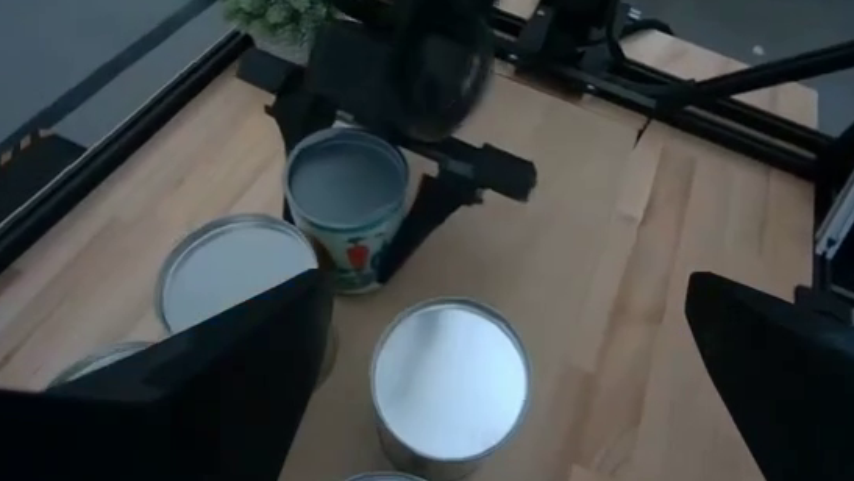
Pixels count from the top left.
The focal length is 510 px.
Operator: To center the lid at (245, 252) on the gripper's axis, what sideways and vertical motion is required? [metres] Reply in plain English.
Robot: The in-plane displacement from the gripper axis to the lid at (245, 252) amounts to 0.116 m left and 0.042 m down.
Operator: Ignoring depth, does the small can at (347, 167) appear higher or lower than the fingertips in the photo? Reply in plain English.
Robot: In the photo, the small can at (347, 167) appears higher than the fingertips.
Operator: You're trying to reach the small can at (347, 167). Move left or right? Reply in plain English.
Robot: To reach the small can at (347, 167), the hand has to go left.
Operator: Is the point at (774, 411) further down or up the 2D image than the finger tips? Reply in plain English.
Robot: The point at (774, 411) is further down in the 2D image.
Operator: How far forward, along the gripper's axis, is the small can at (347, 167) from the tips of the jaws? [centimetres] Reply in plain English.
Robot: The approach-axis offset between the TCP and the small can at (347, 167) is 17.5 cm.
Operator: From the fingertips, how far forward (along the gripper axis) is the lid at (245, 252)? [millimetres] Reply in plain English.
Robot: Measured along the approach axis, the fingertips are short of the lid at (245, 252) by 115 mm.
